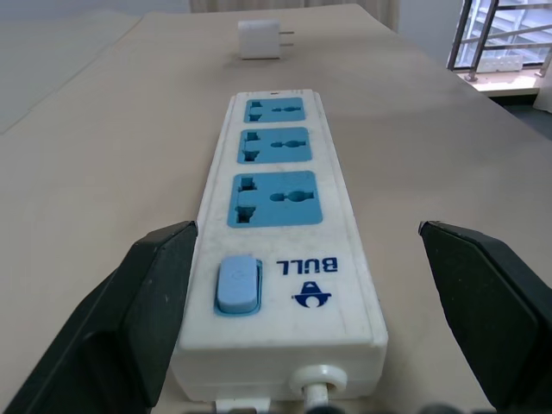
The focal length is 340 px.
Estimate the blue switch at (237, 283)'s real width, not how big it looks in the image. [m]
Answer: 0.013 m or so.
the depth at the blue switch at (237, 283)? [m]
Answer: The depth is 0.096 m.
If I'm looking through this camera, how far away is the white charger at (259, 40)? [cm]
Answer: Around 36.9 cm.
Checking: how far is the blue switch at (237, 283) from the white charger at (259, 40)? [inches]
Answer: Close to 13.4 in.
